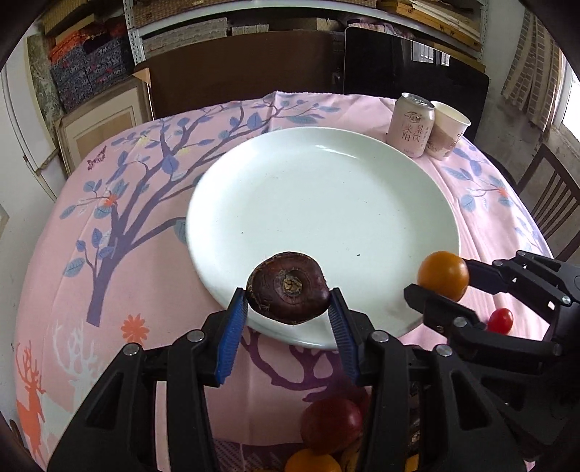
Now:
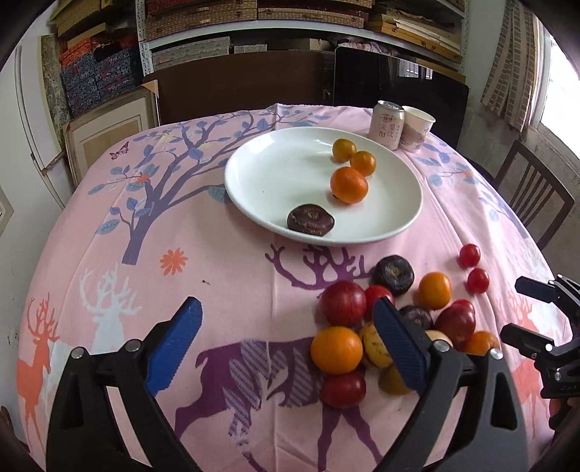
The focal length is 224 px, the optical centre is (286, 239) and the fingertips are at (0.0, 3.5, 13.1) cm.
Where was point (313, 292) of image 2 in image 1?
[299, 393]
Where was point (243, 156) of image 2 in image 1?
[219, 175]
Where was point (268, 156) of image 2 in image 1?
[253, 173]
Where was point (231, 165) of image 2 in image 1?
[198, 191]
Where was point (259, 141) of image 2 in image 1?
[241, 151]
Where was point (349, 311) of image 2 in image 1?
[338, 436]
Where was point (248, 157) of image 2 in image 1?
[224, 177]
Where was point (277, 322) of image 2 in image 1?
[252, 424]
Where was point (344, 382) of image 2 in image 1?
out of view
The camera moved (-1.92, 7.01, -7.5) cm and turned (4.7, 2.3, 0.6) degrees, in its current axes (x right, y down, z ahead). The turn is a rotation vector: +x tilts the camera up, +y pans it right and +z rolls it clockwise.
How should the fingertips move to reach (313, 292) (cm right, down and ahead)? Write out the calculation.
Match in image 1: (299, 393)
Lens distortion: too large to triangulate
Depth ≈ 19.6 cm
Right of the camera ≈ 2.4 cm
Down from the camera ≈ 4.8 cm
From the fingertips = (right, down, depth) - fingertips = (2.4, 4.8, 19.6) - (0.0, 3.5, 13.1) = (2.4, 1.3, 6.5) cm
Between the fingers? no
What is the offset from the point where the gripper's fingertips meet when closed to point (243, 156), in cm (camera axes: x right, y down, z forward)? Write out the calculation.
Match in image 1: (219, 175)
Lens distortion: too large to triangulate
Depth ≈ 29.4 cm
Right of the camera ≈ -6.0 cm
Down from the camera ≈ -11.6 cm
From the fingertips = (right, down, depth) - fingertips = (-6.0, -11.6, 29.4) - (0.0, 3.5, 13.1) = (-6.0, -15.1, 16.3) cm
Between the fingers? no
